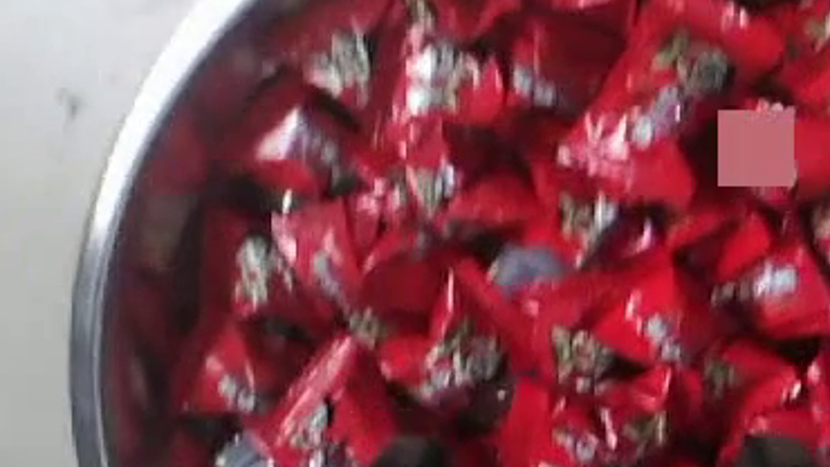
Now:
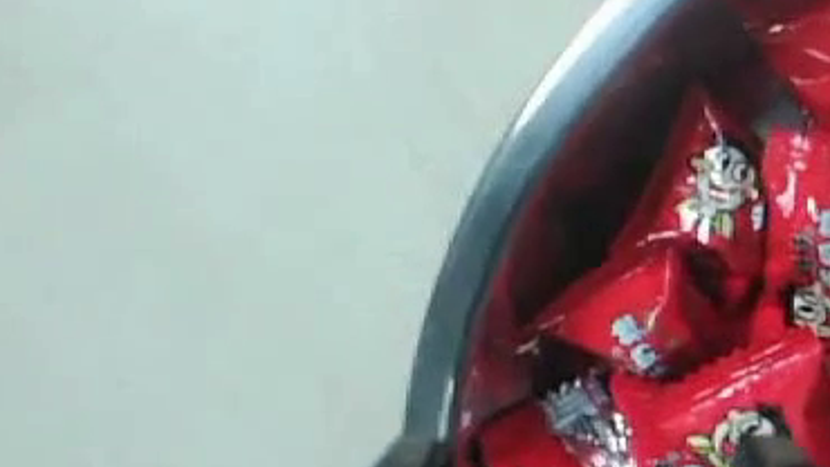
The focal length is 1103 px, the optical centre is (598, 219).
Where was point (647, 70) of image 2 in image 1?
[160, 210]
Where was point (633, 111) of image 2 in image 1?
[178, 240]
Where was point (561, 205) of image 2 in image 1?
[158, 320]
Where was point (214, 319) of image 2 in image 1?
out of view
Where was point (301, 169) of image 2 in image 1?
[45, 372]
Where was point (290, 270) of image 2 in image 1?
[64, 446]
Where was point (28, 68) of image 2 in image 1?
out of view
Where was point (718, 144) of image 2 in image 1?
[244, 238]
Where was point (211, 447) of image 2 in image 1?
out of view
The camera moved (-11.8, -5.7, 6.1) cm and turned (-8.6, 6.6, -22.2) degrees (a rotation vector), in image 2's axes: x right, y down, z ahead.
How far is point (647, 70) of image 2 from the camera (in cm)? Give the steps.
In image 1: (160, 210)
Lens distortion: small
Without the rotation = (160, 210) rotated by (8.6, -6.6, 22.2) degrees = (68, -163)
Parallax in x = 68 - 647 = -579 px
Pixels from centre = 68 - 598 = -530 px
Depth = (focal length * move right - pixels from centre * move ahead) / parallax = (1103 * (-11.8) - (-530) * 6.1) / (-579) = (-13015.4 - (-3233)) / (-579) = -9782.4 / (-579) = 16.9 cm
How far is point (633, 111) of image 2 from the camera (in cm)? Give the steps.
In image 1: (178, 240)
Lens distortion: small
Without the rotation = (178, 240) rotated by (8.6, -6.6, 22.2) degrees = (76, -124)
Parallax in x = 76 - 633 = -557 px
Pixels from centre = 76 - 598 = -522 px
Depth = (focal length * move right - pixels from centre * move ahead) / parallax = (1103 * (-11.8) - (-522) * 6.1) / (-557) = (-13015.4 - (-3184.2)) / (-557) = -9831.2 / (-557) = 17.7 cm
